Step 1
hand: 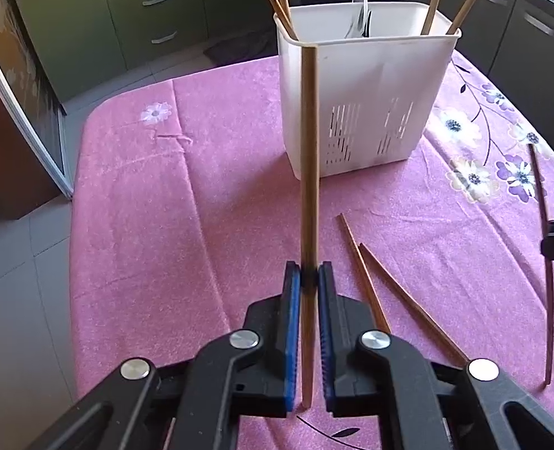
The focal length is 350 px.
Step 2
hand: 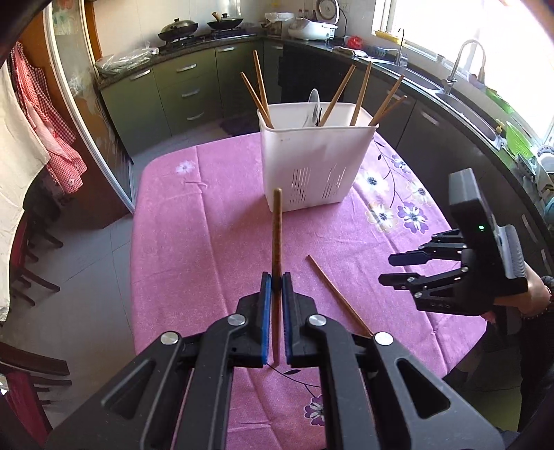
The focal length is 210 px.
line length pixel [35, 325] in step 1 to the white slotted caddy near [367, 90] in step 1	1.267 meters
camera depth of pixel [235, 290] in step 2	0.271 meters
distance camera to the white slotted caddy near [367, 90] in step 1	0.248 meters
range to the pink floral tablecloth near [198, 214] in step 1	0.327 meters
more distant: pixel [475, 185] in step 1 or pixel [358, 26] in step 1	pixel [475, 185] in step 1
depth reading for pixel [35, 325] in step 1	0.970 meters
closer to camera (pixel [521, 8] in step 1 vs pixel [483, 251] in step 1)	pixel [483, 251] in step 1
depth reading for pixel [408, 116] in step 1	0.287 meters
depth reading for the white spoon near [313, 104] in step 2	0.239 meters
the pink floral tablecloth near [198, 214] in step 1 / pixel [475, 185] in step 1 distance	0.291 meters
